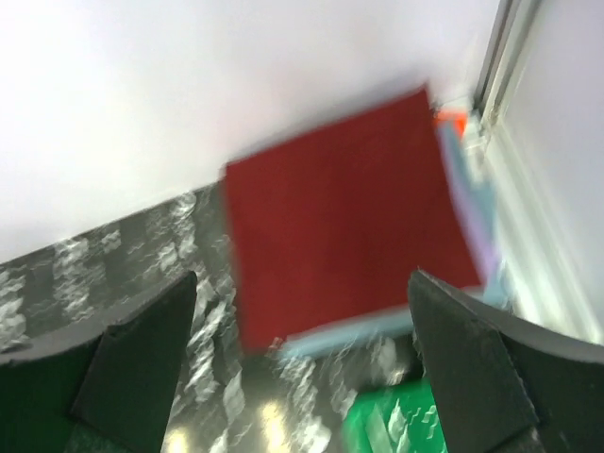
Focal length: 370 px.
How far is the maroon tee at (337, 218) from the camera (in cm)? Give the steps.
Physical size ≈ 25.9 cm
Edge pixels: (234, 248), (457, 184)
Size in the image = √((457 − 234)² + (248 − 184)²) = 232 px
Distance from the camera = focal length × physical size / size in the image = 370 × 25.9 / 232 = 41.3 cm
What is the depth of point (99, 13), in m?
0.25
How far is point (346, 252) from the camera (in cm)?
39.4
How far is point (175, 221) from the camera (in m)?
0.55
